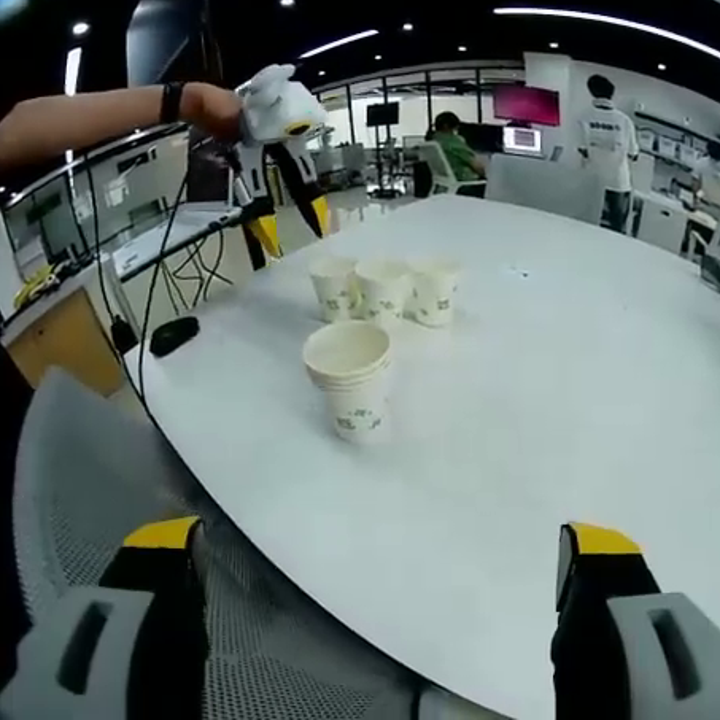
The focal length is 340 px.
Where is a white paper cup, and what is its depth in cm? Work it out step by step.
Position in the image: (383, 278)
Opposite edges: (361, 293), (407, 293)
Size in pixels = 407 - 361 = 46 px
Actual size ≈ 5.9 cm
Distance from the camera = focal length × actual size / size in pixels = 340 × 5.9 / 46 = 43.6 cm
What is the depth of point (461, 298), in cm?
52.3
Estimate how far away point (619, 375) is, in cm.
35.7
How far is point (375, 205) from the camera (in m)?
3.879
